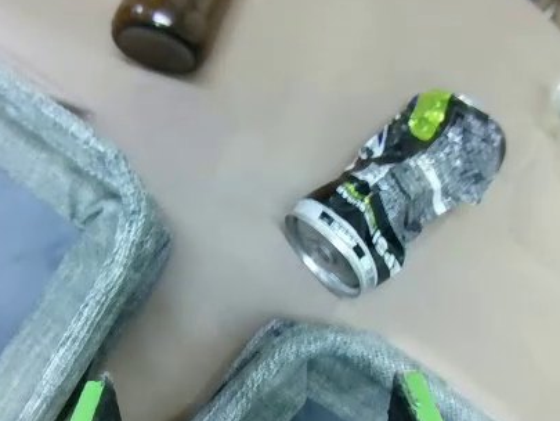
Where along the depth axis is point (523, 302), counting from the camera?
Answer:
29.5 centimeters
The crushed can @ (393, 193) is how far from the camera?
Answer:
23.9 centimeters
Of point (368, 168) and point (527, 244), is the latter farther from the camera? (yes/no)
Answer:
yes
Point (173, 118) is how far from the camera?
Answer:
27.2 centimeters
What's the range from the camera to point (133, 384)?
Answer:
24.2 centimeters
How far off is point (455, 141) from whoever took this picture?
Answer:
26.5 centimeters
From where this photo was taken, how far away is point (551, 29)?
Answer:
34.8 centimeters
